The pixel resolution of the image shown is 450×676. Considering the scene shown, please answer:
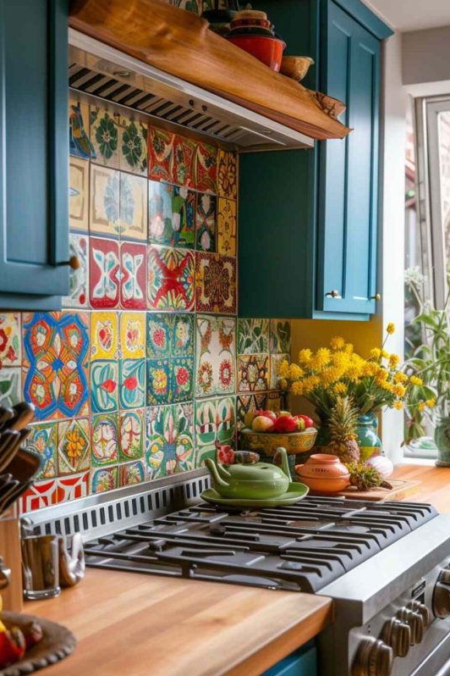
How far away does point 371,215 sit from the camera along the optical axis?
3214mm

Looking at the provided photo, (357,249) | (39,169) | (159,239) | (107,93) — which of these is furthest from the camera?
(357,249)

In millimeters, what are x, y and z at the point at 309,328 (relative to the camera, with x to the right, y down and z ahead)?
(312, -36, 3362)

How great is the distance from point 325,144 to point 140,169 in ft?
2.23

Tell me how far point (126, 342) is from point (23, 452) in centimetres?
79

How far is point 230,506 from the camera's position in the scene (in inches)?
93.5

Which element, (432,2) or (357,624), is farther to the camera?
(432,2)

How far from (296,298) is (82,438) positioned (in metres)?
0.92

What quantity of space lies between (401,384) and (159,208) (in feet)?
3.62

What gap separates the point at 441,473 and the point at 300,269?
37.6 inches

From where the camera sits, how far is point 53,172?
5.25 ft

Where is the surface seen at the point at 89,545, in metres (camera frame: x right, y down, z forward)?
(-0.31, 0.47, 2.04)

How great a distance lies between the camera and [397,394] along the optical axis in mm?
2997

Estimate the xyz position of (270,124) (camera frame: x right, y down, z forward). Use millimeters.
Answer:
(118, -556, 2383)

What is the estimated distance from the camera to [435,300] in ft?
12.7

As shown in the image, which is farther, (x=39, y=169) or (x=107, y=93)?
(x=107, y=93)

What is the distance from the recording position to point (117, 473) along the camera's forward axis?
2.34 meters

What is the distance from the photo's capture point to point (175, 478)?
254 cm

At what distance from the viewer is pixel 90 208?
2251 mm

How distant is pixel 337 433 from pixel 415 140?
1502 millimetres

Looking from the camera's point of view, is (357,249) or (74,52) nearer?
(74,52)

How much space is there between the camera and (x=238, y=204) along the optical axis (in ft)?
9.71

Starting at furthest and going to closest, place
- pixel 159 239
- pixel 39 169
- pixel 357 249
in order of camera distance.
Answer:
pixel 357 249 → pixel 159 239 → pixel 39 169
